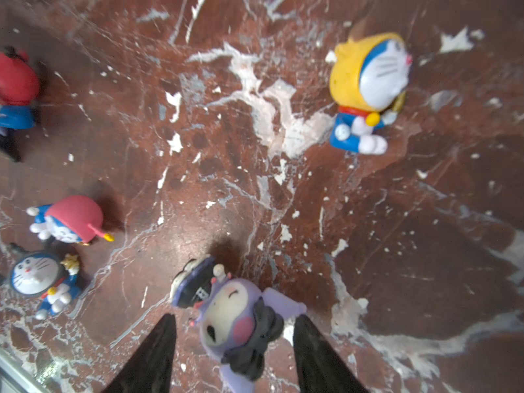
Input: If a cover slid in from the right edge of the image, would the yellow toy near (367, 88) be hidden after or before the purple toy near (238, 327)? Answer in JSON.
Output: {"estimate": "before"}
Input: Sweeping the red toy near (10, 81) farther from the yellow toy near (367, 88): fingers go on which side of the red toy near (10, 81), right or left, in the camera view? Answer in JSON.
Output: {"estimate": "right"}
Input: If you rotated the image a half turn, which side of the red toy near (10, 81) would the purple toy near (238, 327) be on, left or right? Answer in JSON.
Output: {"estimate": "left"}
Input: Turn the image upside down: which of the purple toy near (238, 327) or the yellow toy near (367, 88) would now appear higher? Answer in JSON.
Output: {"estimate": "the purple toy"}
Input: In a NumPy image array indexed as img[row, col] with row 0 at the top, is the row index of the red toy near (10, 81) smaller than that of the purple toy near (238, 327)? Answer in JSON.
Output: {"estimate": "yes"}
